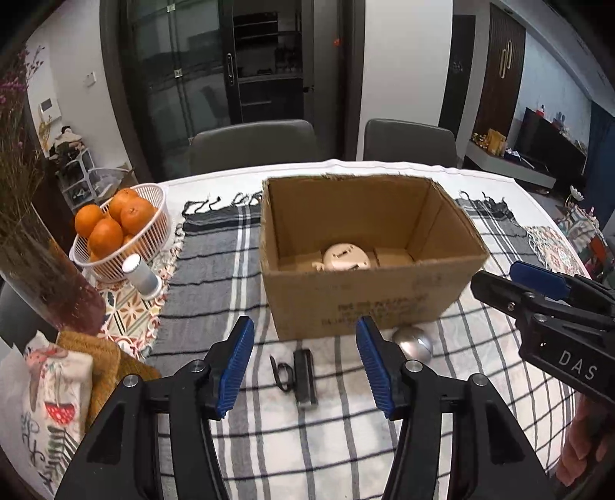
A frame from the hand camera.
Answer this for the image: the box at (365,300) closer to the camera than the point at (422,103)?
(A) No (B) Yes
(B) Yes
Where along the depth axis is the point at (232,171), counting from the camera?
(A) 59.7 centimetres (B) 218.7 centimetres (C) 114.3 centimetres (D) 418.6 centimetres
(A) 59.7 centimetres
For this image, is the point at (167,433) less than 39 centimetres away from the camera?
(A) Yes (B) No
(A) Yes
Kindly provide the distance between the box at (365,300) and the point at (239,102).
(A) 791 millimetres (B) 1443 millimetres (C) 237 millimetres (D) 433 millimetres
(B) 1443 millimetres
